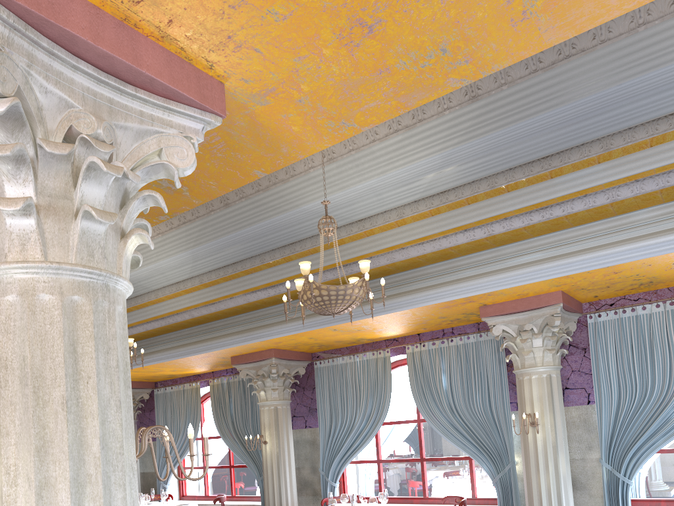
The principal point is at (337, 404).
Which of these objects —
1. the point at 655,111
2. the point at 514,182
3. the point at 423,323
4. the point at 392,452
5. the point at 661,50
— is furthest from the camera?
the point at 392,452

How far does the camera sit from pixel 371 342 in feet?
32.0

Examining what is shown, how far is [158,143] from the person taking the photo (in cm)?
232

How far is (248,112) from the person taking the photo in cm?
268

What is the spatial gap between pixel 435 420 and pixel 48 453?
7.39m

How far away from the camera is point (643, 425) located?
7.18 m

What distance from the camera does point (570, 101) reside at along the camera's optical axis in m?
4.97

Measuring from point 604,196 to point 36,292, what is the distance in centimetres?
541

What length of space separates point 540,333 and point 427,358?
2169mm

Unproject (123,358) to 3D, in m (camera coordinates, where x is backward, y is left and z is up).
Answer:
(-2.29, 0.87, 0.19)

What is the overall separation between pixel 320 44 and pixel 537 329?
566cm

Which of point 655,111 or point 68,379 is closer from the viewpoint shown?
point 68,379

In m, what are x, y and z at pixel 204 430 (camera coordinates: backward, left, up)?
(-2.64, 0.62, -0.12)

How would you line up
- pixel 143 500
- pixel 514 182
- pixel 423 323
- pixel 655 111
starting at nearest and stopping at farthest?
pixel 655 111, pixel 514 182, pixel 423 323, pixel 143 500

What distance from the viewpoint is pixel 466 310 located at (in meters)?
7.66

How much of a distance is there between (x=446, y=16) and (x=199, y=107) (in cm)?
104

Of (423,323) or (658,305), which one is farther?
(423,323)

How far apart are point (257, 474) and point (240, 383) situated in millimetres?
1884

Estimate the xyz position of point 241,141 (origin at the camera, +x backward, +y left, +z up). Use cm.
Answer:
(-294, 50, 137)

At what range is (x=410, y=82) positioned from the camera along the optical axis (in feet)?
8.33

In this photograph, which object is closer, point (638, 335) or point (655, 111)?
point (655, 111)

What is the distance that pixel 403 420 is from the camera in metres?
9.93

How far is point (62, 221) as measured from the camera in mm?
2075
